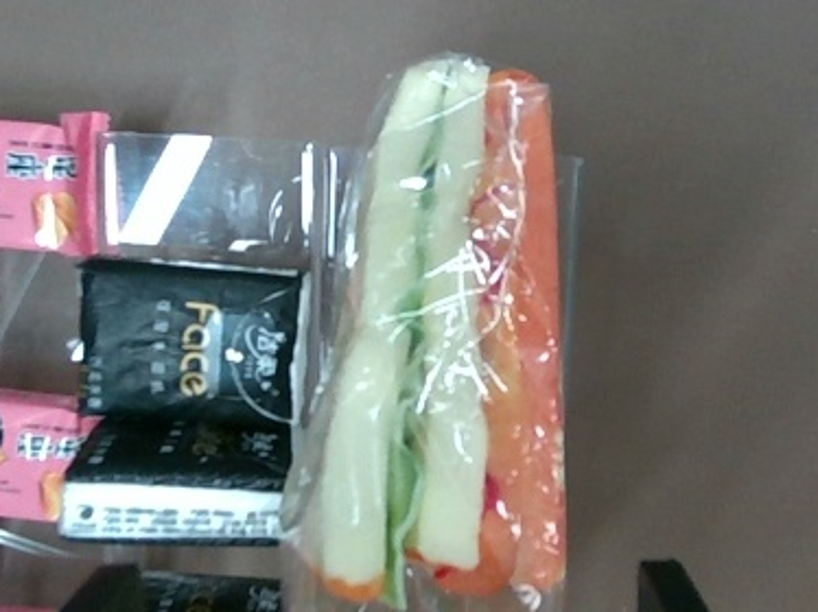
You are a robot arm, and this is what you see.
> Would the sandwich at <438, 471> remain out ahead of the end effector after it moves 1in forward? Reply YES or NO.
YES
